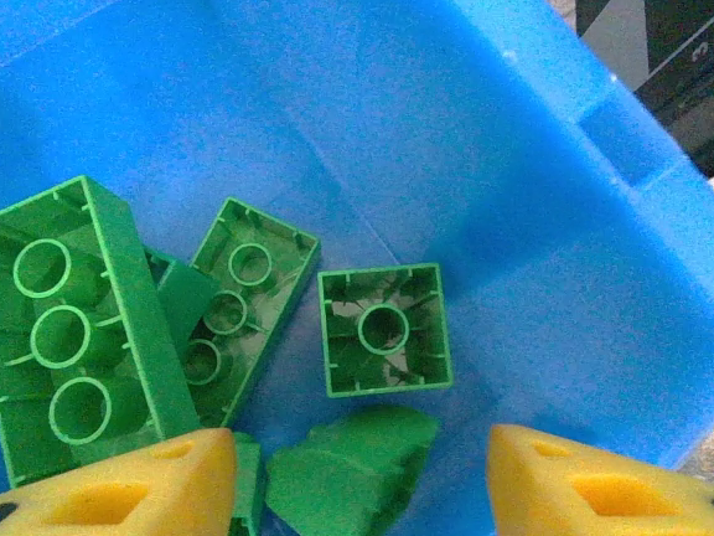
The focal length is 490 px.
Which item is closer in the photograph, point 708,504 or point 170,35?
point 708,504

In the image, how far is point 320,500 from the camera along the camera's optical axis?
101 millimetres

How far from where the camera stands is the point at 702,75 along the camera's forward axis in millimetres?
123

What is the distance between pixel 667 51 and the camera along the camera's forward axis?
136 millimetres

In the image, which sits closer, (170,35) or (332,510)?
(332,510)

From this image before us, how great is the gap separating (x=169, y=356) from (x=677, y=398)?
0.324ft

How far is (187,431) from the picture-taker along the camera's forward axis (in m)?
0.103

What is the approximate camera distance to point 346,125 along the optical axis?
5.26 inches

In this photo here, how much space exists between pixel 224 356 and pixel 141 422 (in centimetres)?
3.8

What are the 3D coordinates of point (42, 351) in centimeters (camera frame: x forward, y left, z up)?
(9.9, 6.5, -1.7)

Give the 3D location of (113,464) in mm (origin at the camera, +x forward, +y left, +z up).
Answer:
(74, 38, -30)

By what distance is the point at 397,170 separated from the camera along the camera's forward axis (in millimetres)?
119

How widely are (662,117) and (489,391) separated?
0.316 ft

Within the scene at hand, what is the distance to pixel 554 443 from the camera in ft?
0.262

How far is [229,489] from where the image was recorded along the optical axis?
0.090 metres

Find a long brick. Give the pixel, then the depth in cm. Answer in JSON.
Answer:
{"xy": [67, 333], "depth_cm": 10.3}

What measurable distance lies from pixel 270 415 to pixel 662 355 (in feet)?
0.378

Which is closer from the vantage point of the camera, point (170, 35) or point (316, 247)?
point (316, 247)
